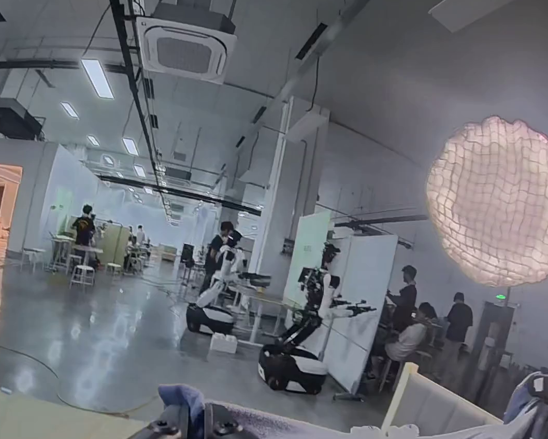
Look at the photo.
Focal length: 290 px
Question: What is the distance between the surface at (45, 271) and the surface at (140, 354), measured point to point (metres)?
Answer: 4.113 metres.

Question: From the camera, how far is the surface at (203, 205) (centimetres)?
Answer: 742.3 centimetres.

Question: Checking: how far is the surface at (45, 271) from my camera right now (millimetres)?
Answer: 4730 millimetres.

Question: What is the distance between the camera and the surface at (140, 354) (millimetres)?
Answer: 2455 millimetres.

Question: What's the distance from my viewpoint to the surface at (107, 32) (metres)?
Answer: 4.268 metres.

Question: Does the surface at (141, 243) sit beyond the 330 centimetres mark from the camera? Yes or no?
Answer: Yes.

